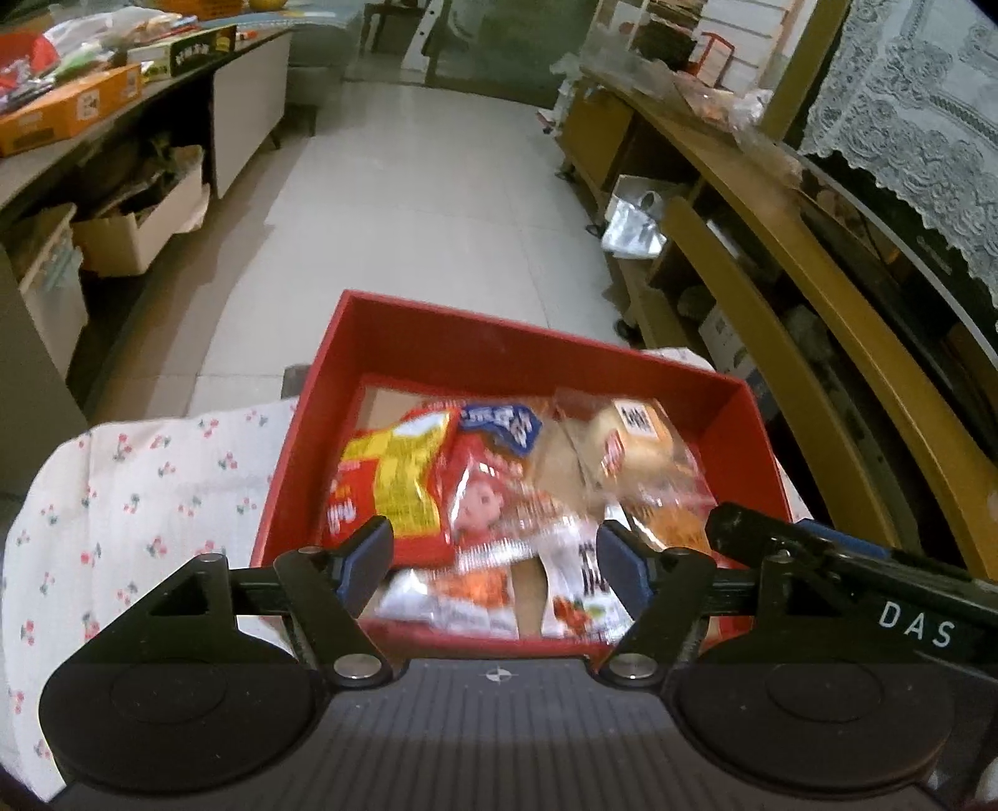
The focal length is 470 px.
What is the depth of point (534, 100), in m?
2.093
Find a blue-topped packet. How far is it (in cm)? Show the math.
Pixel: (502, 424)
Opposite edges: (466, 404), (537, 438)
Span in pixels = sqrt((537 - 466)^2 + (438 - 404)^2) = 79 px
True span ≈ 4.8 cm
Distance from the camera = focal length * true span / span in pixels = 470 * 4.8 / 79 = 28.6 cm
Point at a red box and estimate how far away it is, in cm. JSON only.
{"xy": [474, 340], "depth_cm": 28.8}
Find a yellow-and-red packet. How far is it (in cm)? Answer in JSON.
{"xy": [390, 483], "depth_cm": 22.0}
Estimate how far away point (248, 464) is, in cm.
25.0
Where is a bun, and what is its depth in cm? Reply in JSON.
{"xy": [630, 440], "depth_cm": 26.9}
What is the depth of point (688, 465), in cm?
27.2
